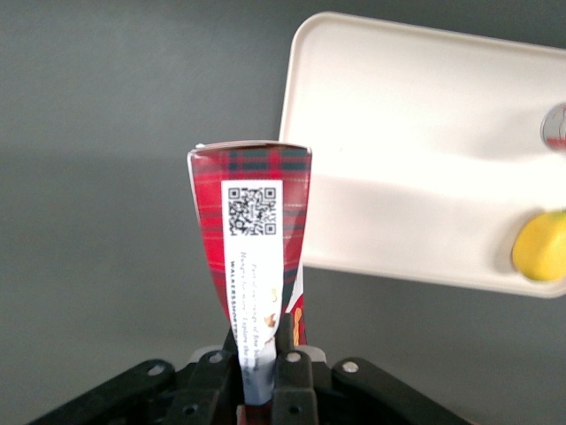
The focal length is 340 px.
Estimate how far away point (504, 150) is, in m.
0.380
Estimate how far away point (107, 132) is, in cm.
37.7
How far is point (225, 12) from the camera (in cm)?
34.5
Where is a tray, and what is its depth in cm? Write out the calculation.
Pixel: (419, 119)
Endpoints: (413, 279), (447, 31)
Size in the image = sqrt((447 - 413)**2 + (279 - 31)**2) = 250 px
True size ~ 27.5 cm
Depth = focal length * true size / size in the image = 340 * 27.5 / 250 = 37.4 cm
